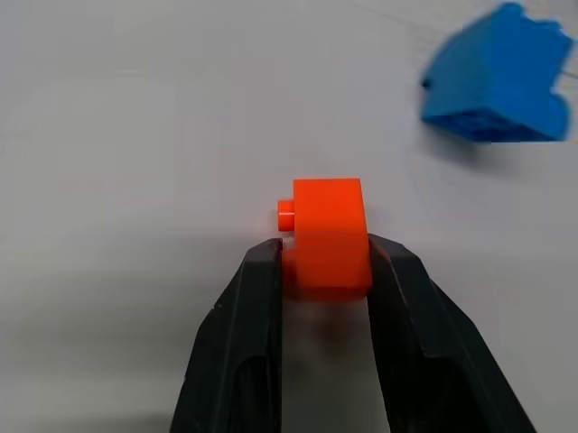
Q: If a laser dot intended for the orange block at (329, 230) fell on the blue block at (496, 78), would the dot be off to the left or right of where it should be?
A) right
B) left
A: A
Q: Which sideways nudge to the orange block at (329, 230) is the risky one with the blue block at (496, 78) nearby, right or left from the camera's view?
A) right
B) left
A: A
